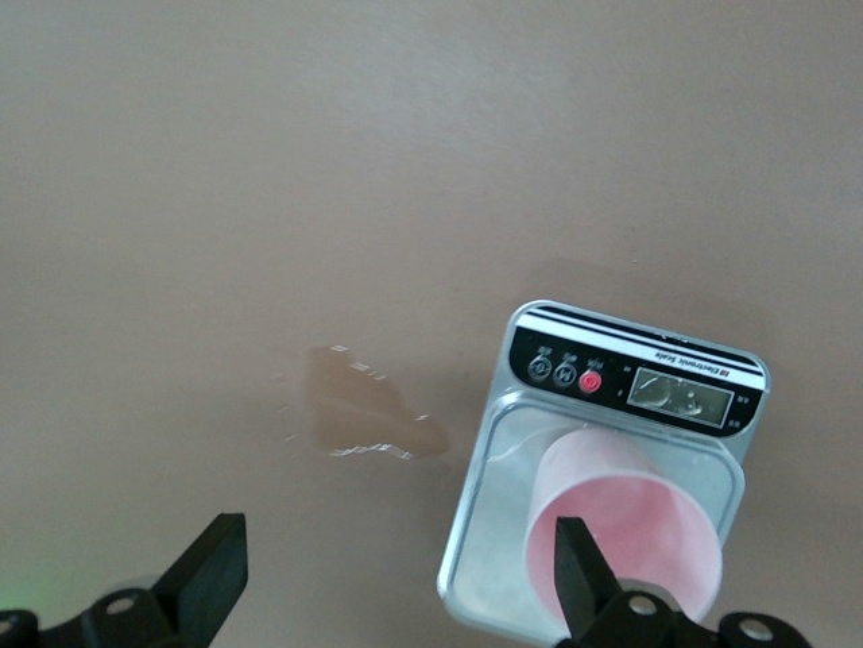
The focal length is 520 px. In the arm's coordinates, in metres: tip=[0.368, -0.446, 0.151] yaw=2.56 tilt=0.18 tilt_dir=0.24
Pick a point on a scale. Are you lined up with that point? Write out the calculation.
Scale: pixel (502, 461)
Spot straight below the gripper: (452, 370)
Error right in the image ~ 0.031 m
Error up in the image ~ -0.043 m
Image right, in the arm's axes = (cos(yaw), sin(yaw)) = (cos(2.56), sin(2.56)) = (-0.836, 0.549)
Image up, in the arm's axes = (-sin(yaw), cos(yaw)) = (-0.549, -0.836)
Move = error right * image right + error up * image up = 0.031 * (-0.836, 0.549) + (-0.043) * (-0.549, -0.836) = (-0.002, 0.053) m
Target = tip + move = (0.368, -0.446) + (-0.002, 0.053) = (0.366, -0.393) m
Length of the move = sqrt((-0.002)**2 + 0.053**2) = 0.053 m
Lined up (within 0.02 m)? 0.053 >= 0.02, so no
